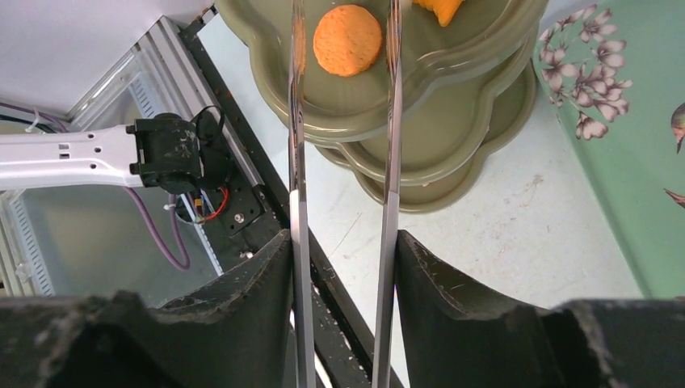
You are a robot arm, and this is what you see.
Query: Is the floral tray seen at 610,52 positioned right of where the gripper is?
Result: Yep
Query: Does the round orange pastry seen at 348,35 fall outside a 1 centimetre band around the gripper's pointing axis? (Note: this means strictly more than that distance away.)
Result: Yep
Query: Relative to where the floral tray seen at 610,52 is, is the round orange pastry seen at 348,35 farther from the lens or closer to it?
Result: Closer
